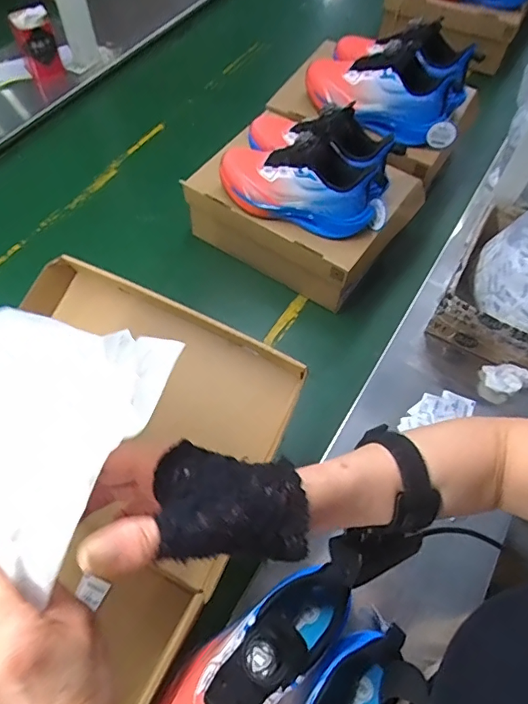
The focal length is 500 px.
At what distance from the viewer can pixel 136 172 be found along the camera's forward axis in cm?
97.1

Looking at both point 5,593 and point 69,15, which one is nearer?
point 5,593

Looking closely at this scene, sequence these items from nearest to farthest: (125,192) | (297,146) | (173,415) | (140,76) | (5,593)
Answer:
(5,593) < (173,415) < (297,146) < (125,192) < (140,76)

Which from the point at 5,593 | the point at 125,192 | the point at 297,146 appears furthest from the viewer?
the point at 125,192

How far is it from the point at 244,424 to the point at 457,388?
433mm

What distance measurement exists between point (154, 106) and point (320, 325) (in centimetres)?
93.0

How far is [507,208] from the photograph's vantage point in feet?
2.49

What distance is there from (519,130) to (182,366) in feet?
2.08

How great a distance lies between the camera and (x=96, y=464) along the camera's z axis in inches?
9.50

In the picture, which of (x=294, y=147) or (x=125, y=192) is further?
(x=125, y=192)

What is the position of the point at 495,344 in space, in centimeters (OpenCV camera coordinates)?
(32.8, -1.0, 70.6)

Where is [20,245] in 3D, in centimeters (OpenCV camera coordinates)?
(-41.8, -18.2, 85.4)

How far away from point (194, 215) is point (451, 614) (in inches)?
26.93

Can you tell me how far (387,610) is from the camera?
636 mm

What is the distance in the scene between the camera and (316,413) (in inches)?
28.20

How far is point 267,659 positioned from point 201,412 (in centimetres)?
23.7

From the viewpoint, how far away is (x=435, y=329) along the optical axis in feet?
2.45

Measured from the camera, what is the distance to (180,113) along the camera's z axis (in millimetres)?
1050

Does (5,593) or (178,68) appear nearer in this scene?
(5,593)

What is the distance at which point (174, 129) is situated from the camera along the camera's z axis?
1.03 m

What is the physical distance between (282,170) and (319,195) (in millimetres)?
65

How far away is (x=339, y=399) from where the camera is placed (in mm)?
720

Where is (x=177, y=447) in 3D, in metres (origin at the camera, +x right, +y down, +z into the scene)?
(-0.048, 0.054, 0.278)
